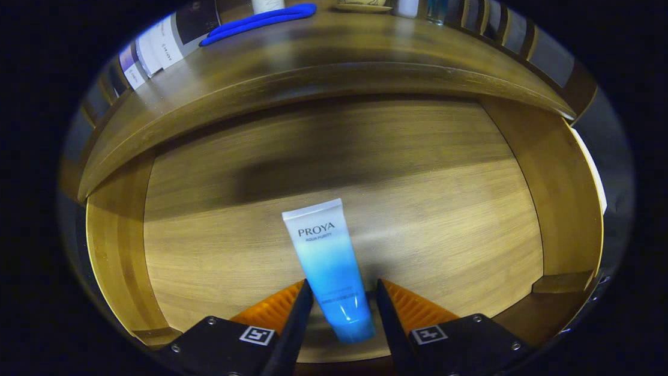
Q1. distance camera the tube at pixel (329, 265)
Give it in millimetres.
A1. 114 mm

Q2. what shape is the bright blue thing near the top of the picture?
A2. long and thin, slightly curved

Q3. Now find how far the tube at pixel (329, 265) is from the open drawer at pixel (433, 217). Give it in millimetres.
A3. 102 mm

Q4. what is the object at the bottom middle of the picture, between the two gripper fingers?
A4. it's a white and blue squeeze tube of proya skincare product.

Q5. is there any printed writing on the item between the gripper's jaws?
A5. yes, there is

